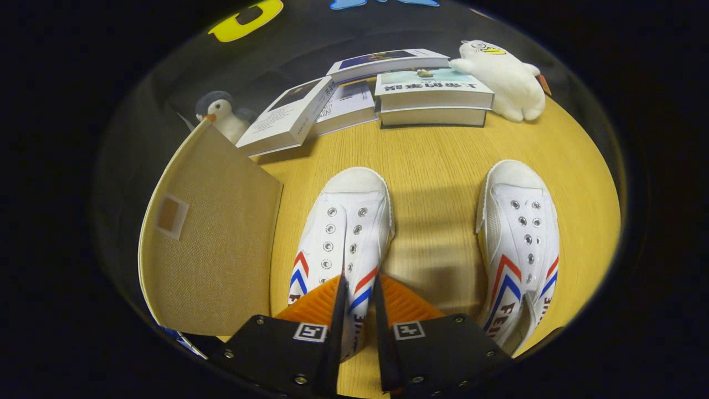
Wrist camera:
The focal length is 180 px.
1. Range to the wooden worktop at pixel (437,166) in centimetres?
20.3 cm.
2. Does the camera see pixel (341,288) from a shorter distance than pixel (429,163)?
Yes.
3. Work out how far pixel (261,280) is from the camera's viewpoint. (Unit: centimetres)
20.0 cm.
